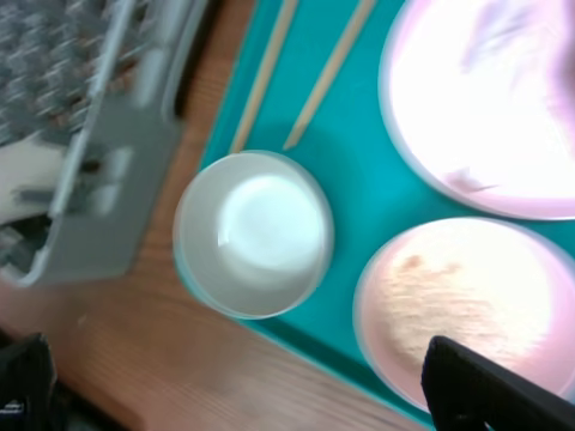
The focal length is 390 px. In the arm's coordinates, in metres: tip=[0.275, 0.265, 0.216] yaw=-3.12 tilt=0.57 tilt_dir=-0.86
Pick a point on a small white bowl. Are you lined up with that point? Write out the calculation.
Small white bowl: at (254, 217)
Spot straight below the gripper: (346, 261)
Gap right in the image: about -0.074 m
Gap up in the image: about 0.033 m
Image right, in the arm's axes = (cos(yaw), sin(yaw)) = (cos(-3.12), sin(-3.12)) = (-1.000, -0.022)
Image up, in the arm's axes = (-sin(yaw), cos(yaw)) = (0.022, -1.000)
Move = gap right * image right + gap up * image up = -0.074 * (-1.000, -0.022) + 0.033 * (0.022, -1.000) = (0.075, -0.031) m
New position = tip + move = (0.275, 0.265) + (0.075, -0.031) = (0.350, 0.234) m
Distance to move = sqrt(0.075^2 + (-0.031)^2) = 0.081 m
Lined up (within 0.02 m)? 0.081 >= 0.02, so no
